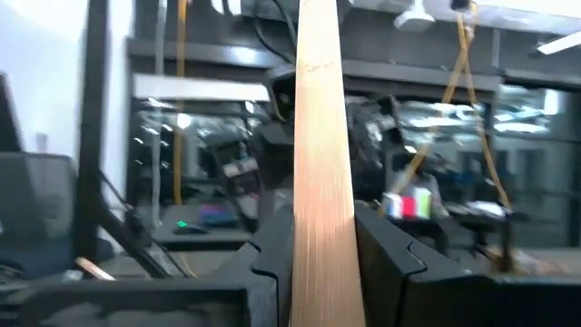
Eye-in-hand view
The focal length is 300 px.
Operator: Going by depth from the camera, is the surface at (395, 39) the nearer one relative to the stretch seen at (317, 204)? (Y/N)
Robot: N.
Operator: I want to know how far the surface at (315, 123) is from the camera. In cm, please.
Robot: 11.5 cm.
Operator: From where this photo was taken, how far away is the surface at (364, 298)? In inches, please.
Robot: 3.3 in.
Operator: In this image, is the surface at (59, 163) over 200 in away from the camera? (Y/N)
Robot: N.
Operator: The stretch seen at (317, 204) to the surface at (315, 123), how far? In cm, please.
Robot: 3.4 cm.
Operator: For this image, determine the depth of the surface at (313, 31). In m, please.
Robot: 0.143 m.
